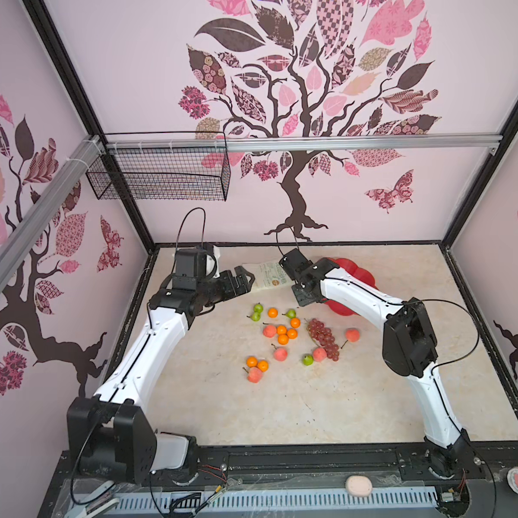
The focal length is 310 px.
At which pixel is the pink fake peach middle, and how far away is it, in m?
(280, 354), 0.906 m
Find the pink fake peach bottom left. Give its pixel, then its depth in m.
(254, 375), 0.867 m
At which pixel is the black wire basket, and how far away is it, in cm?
(115, 178), 97.5 cm
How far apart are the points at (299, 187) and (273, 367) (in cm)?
61.0
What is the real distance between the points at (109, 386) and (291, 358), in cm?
57.4
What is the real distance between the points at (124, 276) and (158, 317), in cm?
64.7
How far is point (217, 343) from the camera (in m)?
0.971
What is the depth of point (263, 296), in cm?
108.3
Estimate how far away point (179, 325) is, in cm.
54.5
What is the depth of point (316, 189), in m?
1.109
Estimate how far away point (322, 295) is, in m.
0.717
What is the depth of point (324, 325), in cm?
99.2
